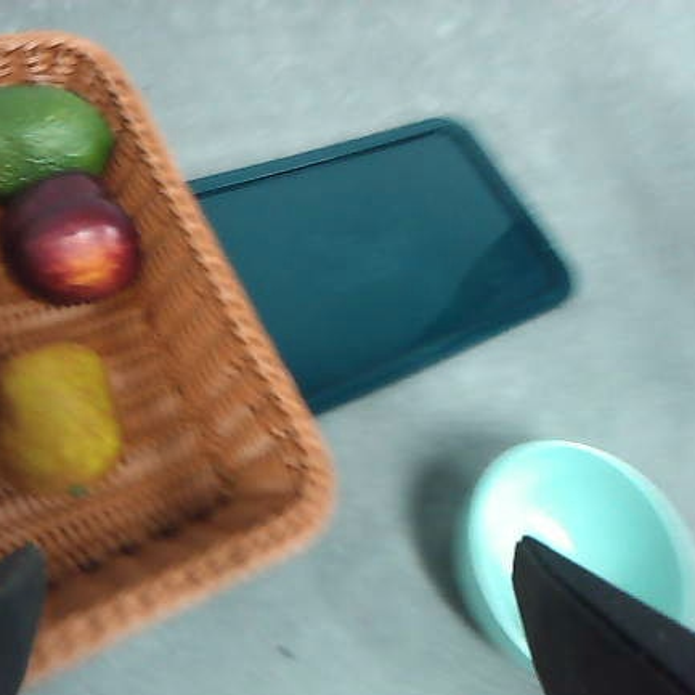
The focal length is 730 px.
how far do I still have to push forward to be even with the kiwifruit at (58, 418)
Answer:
Approximately 17.9 centimeters
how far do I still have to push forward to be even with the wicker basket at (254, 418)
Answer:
Approximately 21.3 centimeters
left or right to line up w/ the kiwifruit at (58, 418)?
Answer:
Left
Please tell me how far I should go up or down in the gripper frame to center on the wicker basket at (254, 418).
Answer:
Down 6.4 centimeters
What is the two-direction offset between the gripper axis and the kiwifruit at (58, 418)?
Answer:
Left 9.5 centimeters, down 5.0 centimeters
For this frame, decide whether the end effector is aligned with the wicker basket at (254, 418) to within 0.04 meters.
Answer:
No
